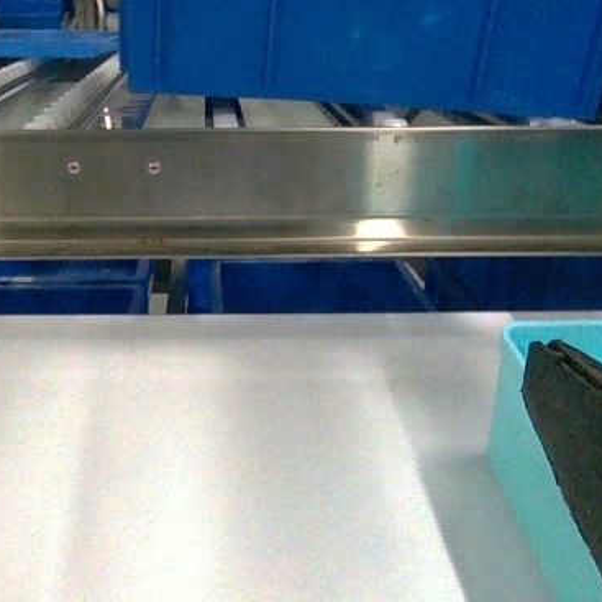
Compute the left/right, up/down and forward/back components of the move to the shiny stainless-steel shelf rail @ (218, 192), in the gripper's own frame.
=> Right: 0.6 cm, then down: 15.9 cm, then forward: 35.8 cm.
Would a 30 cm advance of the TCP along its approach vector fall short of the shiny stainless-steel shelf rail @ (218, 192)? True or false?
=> True.
